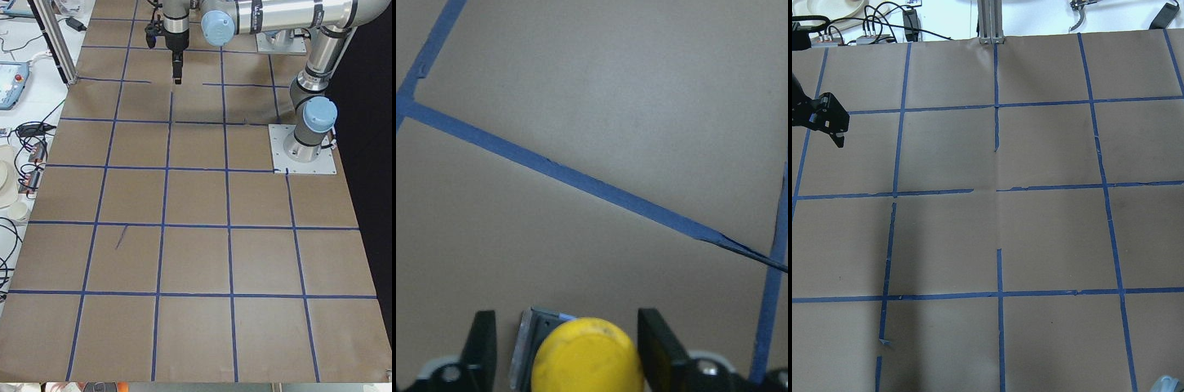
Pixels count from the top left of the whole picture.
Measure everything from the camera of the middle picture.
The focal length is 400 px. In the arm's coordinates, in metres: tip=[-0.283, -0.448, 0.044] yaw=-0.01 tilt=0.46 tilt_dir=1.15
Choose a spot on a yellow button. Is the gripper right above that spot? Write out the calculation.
Yellow button: pixel (590, 354)
Where the gripper would land: (565, 330)
Offset right in the picture ≈ -0.001 m
Offset up in the picture ≈ -0.006 m
Picture right, in the arm's axes = (cos(yaw), sin(yaw)) = (cos(-0.01), sin(-0.01)) = (1.000, -0.010)
Picture up, in the arm's axes = (-sin(yaw), cos(yaw)) = (0.010, 1.000)
Move = offset right * picture right + offset up * picture up = -0.001 * (1.000, -0.010) + (-0.006) * (0.010, 1.000) = (-0.001, -0.006) m
New position = tip + move = (-0.283, -0.448) + (-0.001, -0.006) = (-0.284, -0.454) m
Length of the move = sqrt((-0.001)^2 + (-0.006)^2) = 0.006 m
Lined up (within 0.02 m)? 0.006 < 0.02, so yes
